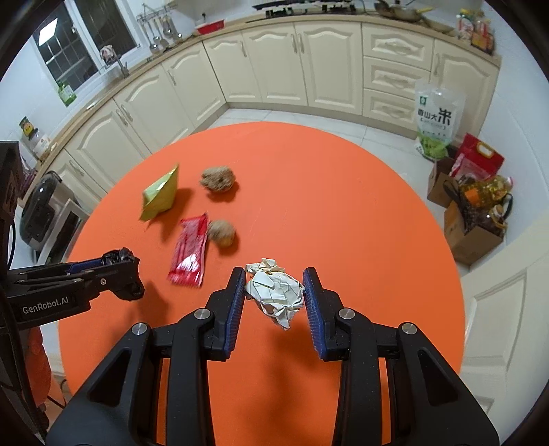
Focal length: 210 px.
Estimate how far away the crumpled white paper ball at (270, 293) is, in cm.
10.5
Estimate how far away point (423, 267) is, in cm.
14.4
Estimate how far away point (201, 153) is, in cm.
28.8
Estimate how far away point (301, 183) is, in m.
0.216
